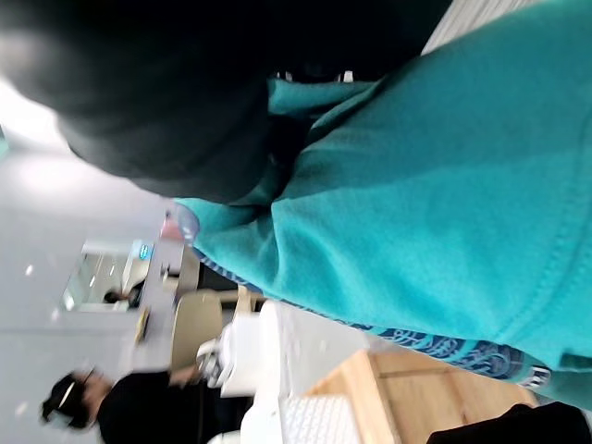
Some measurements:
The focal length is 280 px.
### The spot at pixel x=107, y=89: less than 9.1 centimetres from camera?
yes

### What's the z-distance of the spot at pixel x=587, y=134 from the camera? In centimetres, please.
about 6.9 centimetres

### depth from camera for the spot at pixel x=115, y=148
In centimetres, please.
about 6.1 centimetres

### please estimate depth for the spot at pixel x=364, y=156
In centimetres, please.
about 9.2 centimetres

